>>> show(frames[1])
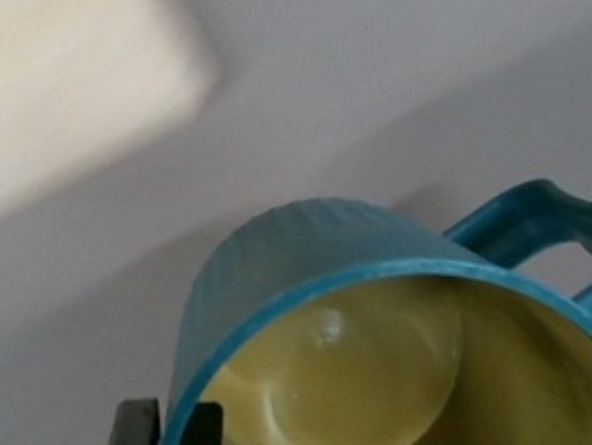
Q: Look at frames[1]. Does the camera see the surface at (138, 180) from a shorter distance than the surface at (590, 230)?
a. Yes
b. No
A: b
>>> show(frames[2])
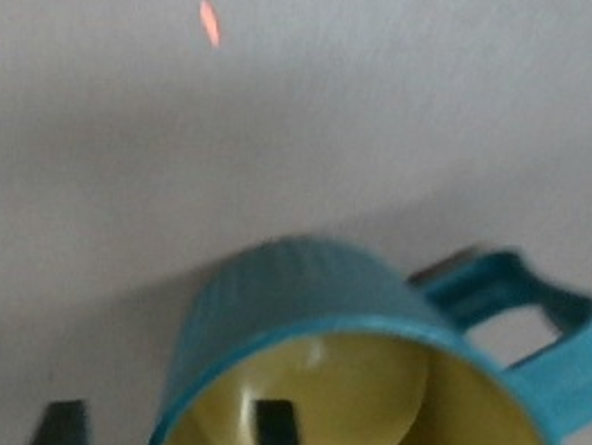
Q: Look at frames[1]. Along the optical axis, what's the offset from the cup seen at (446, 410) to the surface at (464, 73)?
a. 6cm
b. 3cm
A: a
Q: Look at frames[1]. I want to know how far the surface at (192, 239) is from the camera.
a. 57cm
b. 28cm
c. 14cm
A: b
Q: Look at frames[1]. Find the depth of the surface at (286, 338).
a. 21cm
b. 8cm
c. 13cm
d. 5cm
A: a
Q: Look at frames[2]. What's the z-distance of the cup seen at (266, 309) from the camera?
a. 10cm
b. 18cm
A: b
